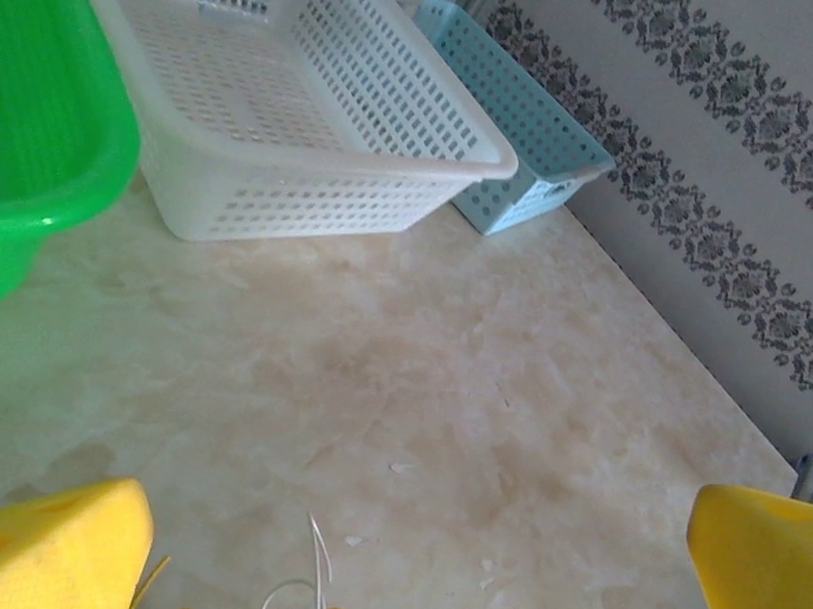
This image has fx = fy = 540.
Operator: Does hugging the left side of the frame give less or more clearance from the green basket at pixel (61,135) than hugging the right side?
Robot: less
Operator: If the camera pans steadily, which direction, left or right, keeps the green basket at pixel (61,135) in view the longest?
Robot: left
